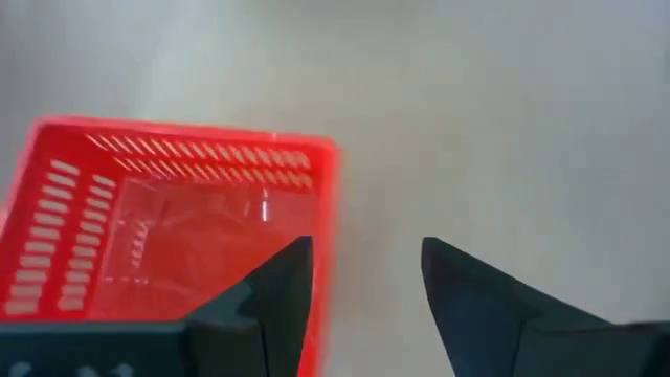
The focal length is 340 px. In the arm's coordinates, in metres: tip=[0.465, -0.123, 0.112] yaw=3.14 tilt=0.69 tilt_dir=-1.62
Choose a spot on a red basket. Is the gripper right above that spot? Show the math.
Red basket: at (157, 205)
Spot straight below the gripper: (347, 282)
Gap right in the image ≈ -0.131 m
Gap up in the image ≈ 0.051 m
Image right, in the arm's axes = (cos(yaw), sin(yaw)) = (cos(3.14), sin(3.14)) = (-1.000, 0.002)
Image up, in the arm's axes = (-sin(yaw), cos(yaw)) = (-0.002, -1.000)
Move = gap right × image right + gap up × image up = -0.131 × (-1.000, 0.002) + 0.051 × (-0.002, -1.000) = (0.131, -0.051) m
New position = tip + move = (0.465, -0.123) + (0.131, -0.051) = (0.596, -0.174) m
Length of the move = √(0.131² + (-0.051)²) = 0.141 m
Lined up (within 0.02 m)? 0.141 ≥ 0.02, so no
